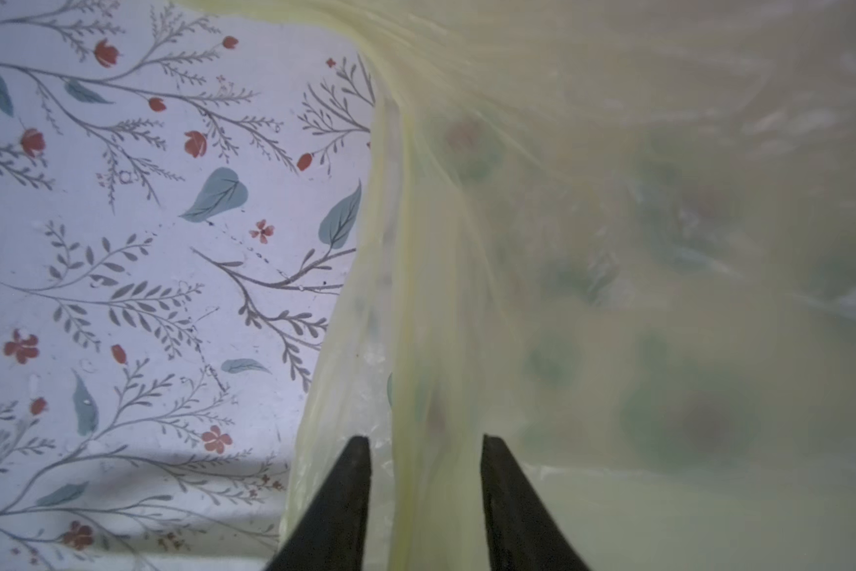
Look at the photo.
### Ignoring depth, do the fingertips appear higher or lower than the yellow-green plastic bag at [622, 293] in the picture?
lower

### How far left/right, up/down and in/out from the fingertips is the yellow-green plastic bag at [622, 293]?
right by 9.7 cm / up by 0.4 cm / forward by 8.2 cm

